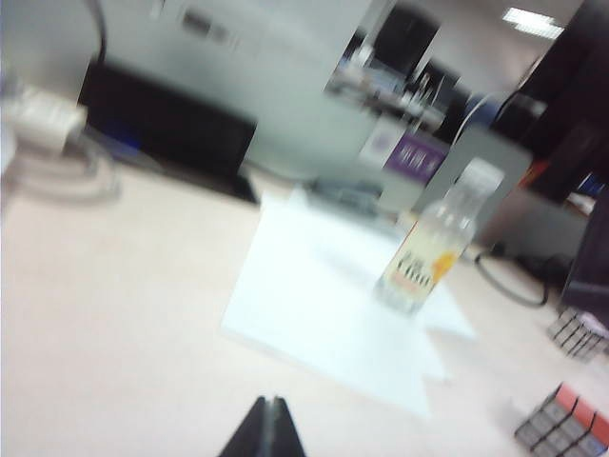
Operator: Checking: how far is the cube seen at (563, 427) from my camera right now, in inches? Just the number.
Robot: 16.0
Operator: Checking: how far is pixel (91, 120) from my camera right now, in inches? Just the number.
Robot: 22.1
Operator: Depth-wise, pixel (374, 93) or pixel (218, 193): which comes first?
Robot: pixel (218, 193)
Operator: Who's closer to the camera, pixel (145, 80) or pixel (419, 15)?
Robot: pixel (145, 80)
